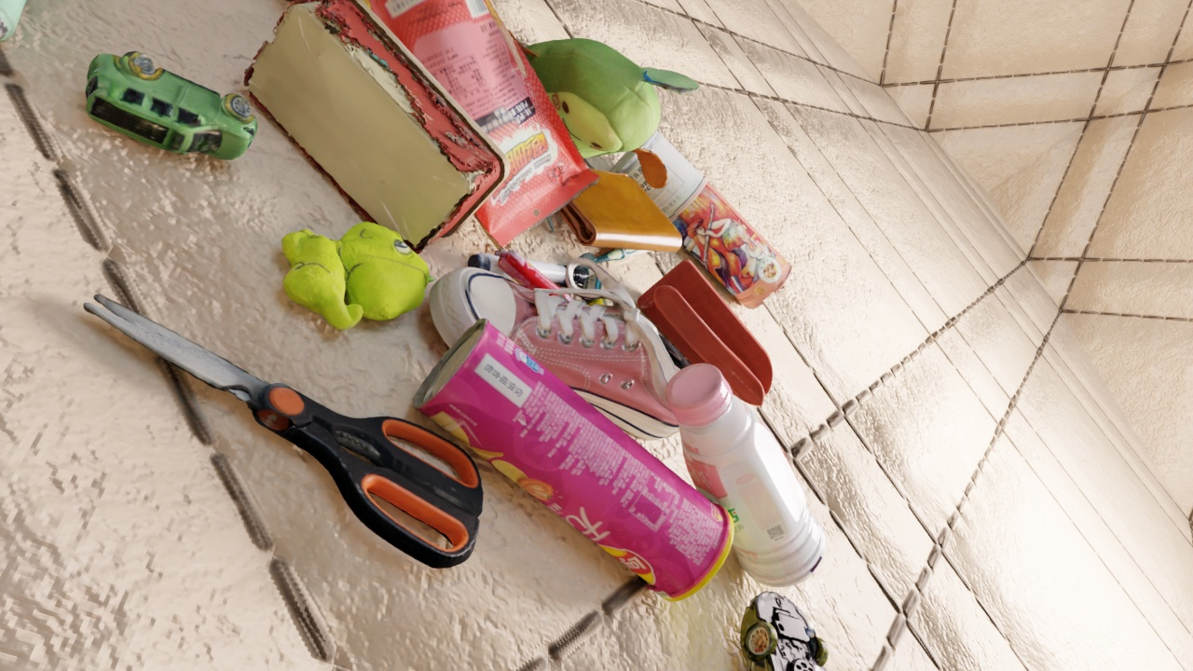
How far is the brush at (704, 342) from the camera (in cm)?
77.9
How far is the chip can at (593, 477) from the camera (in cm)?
54.0
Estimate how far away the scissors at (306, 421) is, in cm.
45.8
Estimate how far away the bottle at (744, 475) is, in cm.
60.2
